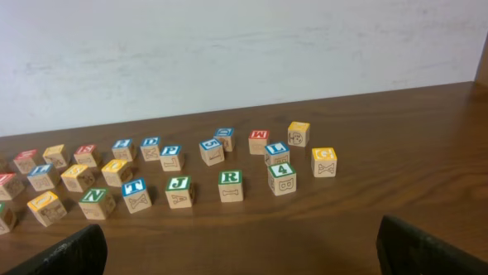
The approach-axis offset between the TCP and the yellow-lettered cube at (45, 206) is 20.9 cm.
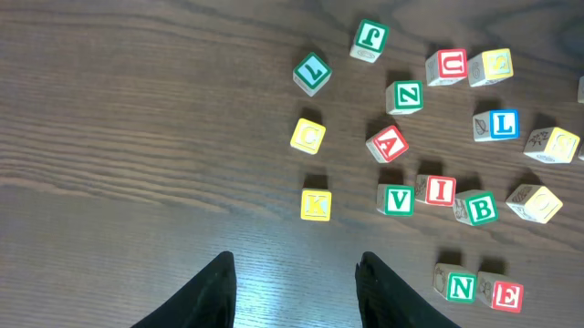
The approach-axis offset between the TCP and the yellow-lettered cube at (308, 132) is 22.0 cm.
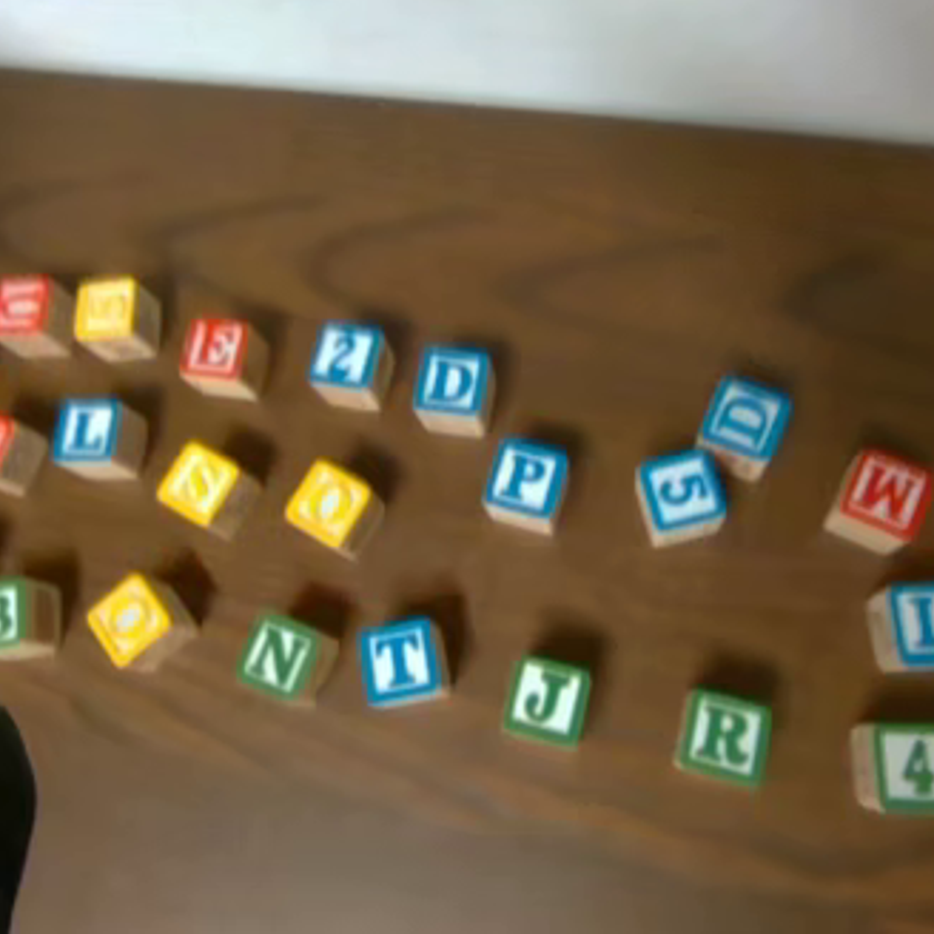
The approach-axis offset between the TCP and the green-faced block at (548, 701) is 21.2 cm.
